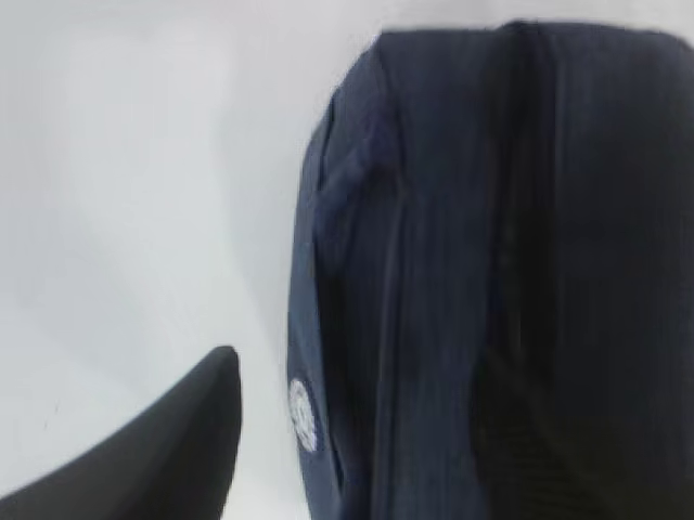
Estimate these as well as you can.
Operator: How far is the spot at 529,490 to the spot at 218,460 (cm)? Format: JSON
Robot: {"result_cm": 5.5}
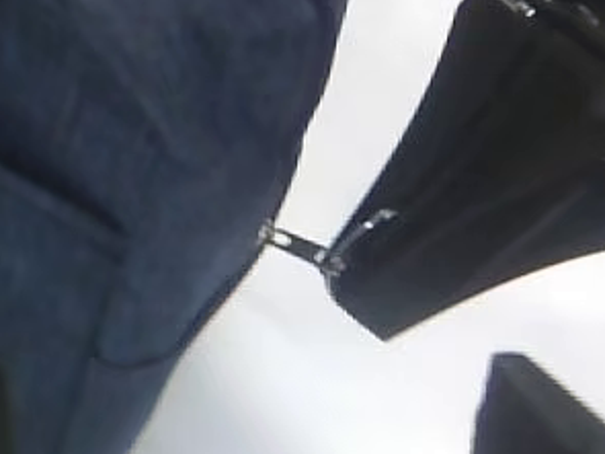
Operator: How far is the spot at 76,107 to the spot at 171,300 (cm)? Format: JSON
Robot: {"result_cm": 4.4}
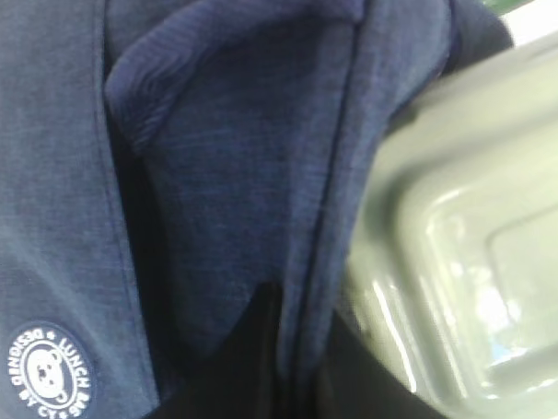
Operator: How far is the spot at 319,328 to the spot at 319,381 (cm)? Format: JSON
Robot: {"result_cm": 1.7}
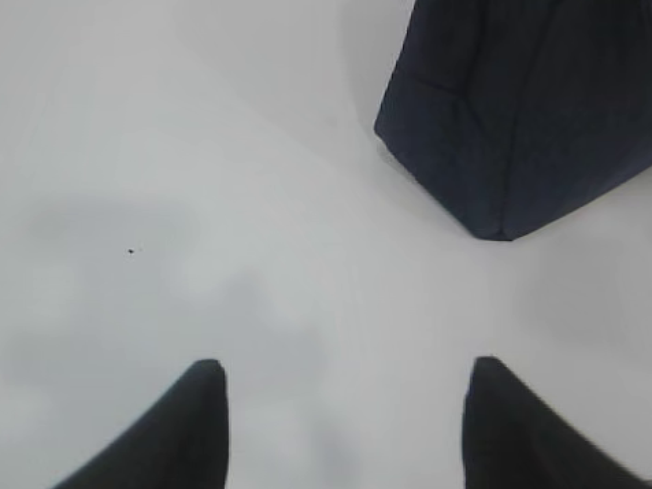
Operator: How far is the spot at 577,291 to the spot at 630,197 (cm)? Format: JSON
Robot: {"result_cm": 8.7}
